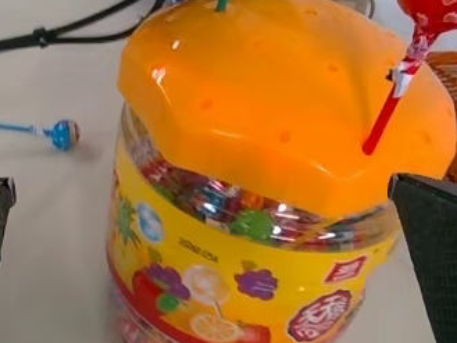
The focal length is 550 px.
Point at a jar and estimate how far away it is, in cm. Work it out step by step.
Pixel: (241, 263)
Endpoints: (120, 124), (366, 278)
Span in pixels = √((366 − 120)² + (278 − 124)²) = 290 px
True span ≈ 12.3 cm
Depth = focal length × true span ÷ span in pixels = 550 × 12.3 ÷ 290 = 23.3 cm
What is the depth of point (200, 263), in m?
0.22
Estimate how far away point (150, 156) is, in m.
0.22
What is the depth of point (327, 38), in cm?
20.8
